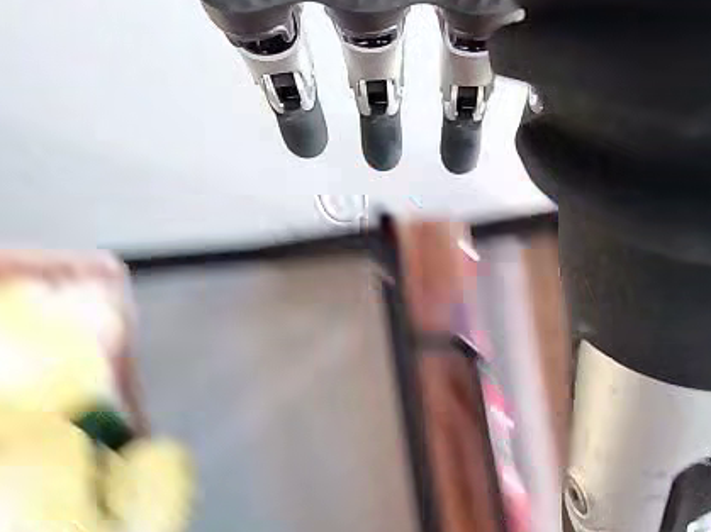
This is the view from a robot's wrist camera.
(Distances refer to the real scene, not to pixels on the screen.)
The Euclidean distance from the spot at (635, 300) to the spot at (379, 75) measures 133 millimetres.
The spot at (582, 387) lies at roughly 88 millimetres from the camera.
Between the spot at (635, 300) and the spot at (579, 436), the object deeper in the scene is the spot at (579, 436).
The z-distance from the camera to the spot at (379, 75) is 179 millimetres.
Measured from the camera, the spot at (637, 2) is 49 millimetres away.
